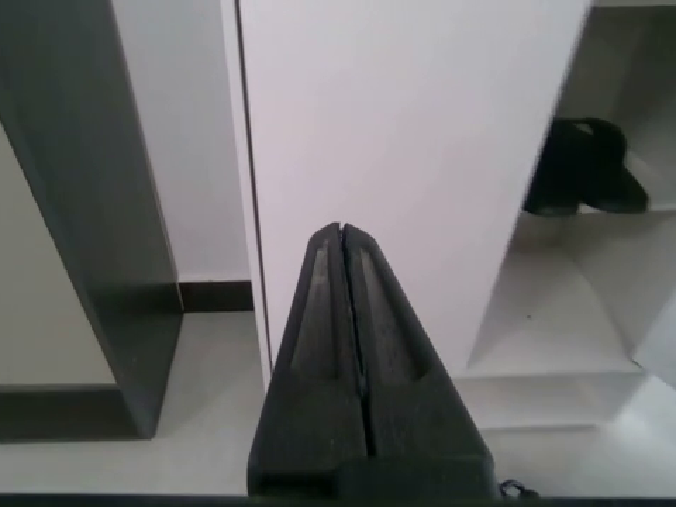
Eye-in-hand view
Is the spot at [509, 230] nearer than 240 millimeters to the camera or not? Return a boolean.
False

Which is farther out, the spot at [440, 217] or the spot at [590, 473]?
The spot at [590, 473].

how far away is the spot at [345, 145] from the camera in this shot
Give it in millimeters.
371 millimeters.

How far away does the spot at [411, 24] sit from the point where this was shot? Give it in millimeters.
321 millimeters.

